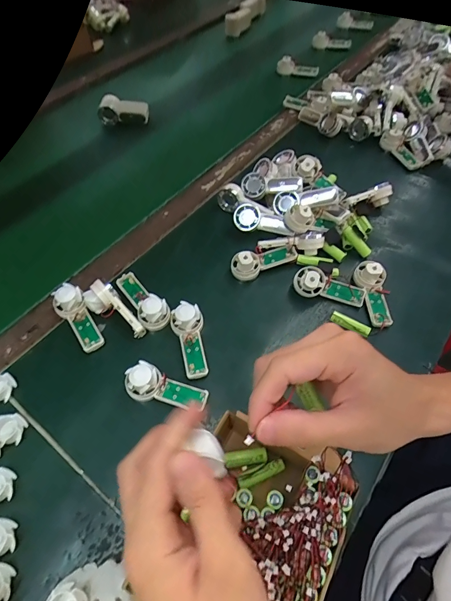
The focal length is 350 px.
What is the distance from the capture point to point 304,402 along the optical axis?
0.825 ft

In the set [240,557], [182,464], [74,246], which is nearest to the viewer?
[240,557]

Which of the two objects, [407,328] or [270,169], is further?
[270,169]

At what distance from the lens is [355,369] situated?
20.2 centimetres

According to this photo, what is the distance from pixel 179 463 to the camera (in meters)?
0.19

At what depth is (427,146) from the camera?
0.60 metres

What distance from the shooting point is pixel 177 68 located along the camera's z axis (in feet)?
3.12

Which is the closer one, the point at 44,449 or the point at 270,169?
the point at 44,449

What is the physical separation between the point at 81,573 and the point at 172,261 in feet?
1.20

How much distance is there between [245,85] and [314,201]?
1.803 ft

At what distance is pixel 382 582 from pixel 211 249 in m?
0.45

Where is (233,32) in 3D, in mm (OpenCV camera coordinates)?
(19, -659, 870)

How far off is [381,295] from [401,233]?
0.14 m

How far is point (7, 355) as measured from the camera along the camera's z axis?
0.42 meters

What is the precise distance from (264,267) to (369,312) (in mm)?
151

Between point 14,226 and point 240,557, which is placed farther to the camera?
point 14,226

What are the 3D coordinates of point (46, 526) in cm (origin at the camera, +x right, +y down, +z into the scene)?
(-17.0, 21.4, 33.4)

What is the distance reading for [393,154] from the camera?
623 mm

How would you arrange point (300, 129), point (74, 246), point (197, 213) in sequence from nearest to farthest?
point (197, 213) → point (300, 129) → point (74, 246)

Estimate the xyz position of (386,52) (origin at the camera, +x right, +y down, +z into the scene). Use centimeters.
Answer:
(33.1, -51.0, 73.0)

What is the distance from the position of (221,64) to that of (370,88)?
1.454ft

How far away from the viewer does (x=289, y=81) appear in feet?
2.55

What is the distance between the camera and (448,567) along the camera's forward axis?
0.34 meters
